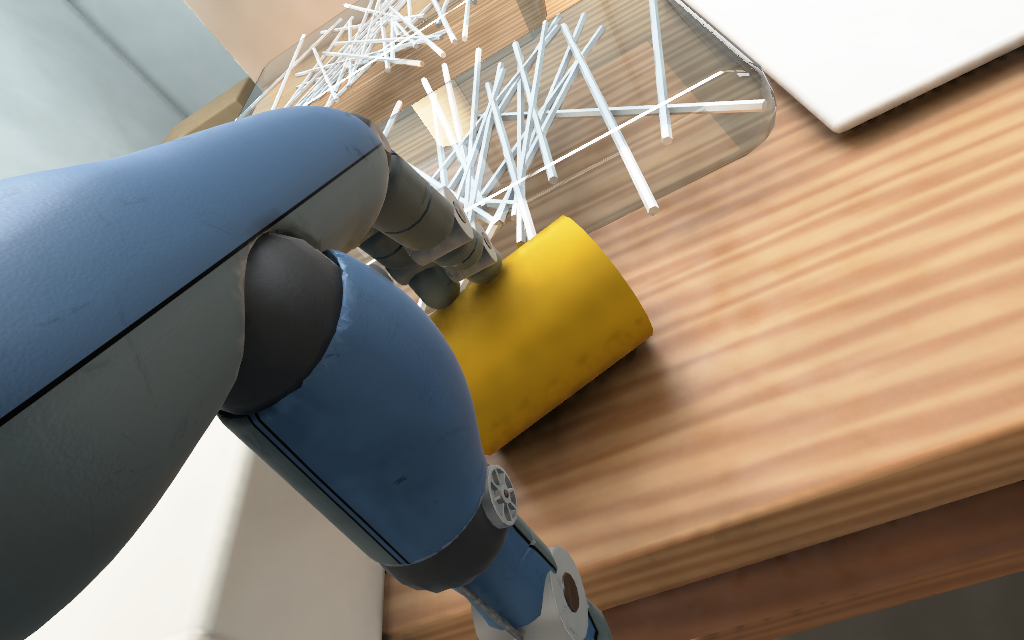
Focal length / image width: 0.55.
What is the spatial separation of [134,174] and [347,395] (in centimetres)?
5.3

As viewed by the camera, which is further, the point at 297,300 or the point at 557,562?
the point at 557,562

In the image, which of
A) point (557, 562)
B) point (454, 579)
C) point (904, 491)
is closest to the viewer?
point (454, 579)

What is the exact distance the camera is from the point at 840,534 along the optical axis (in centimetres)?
29.2

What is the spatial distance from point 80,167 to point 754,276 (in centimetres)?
33.6

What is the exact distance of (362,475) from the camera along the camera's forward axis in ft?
0.402

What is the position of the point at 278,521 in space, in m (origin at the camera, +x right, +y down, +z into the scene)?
(-0.115, 0.099, 0.283)

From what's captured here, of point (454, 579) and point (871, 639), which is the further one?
point (871, 639)

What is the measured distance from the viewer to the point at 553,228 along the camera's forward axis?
32.9 centimetres

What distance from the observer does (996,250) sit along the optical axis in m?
0.288

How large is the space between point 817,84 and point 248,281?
0.422 m

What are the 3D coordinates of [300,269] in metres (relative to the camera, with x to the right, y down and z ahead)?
(-0.041, -0.010, 0.112)

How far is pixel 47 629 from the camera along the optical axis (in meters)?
0.270

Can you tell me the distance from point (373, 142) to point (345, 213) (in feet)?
0.125

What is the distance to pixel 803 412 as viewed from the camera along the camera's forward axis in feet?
0.934

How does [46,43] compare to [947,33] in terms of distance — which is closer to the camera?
[947,33]

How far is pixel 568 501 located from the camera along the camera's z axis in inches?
12.46

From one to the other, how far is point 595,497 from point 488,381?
86 mm

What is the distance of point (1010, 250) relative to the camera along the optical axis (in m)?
0.285

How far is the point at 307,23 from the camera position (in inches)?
50.76

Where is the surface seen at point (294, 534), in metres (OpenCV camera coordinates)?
(-0.109, 0.108, 0.289)

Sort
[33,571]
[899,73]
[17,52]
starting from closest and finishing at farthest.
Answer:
[33,571] → [899,73] → [17,52]

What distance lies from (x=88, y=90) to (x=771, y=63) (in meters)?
2.809
